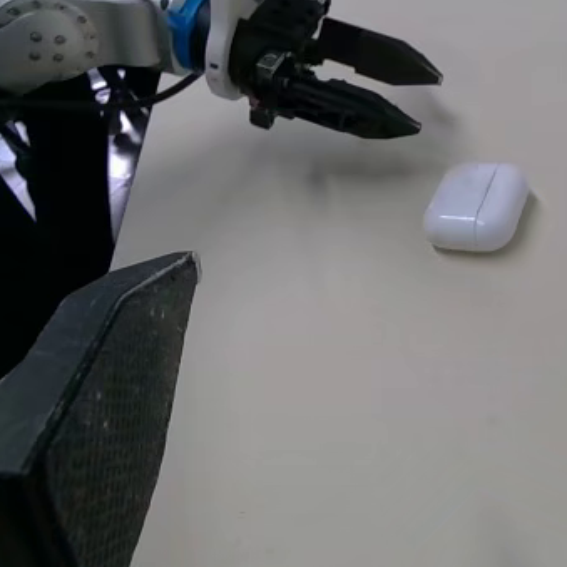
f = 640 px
teleop here, will the case fit between the pads at 0.02 m open?
(A) No (B) Yes

(A) No

Estimate depth: the case.
(A) 0.594 m (B) 1.140 m (C) 0.309 m

(C) 0.309 m

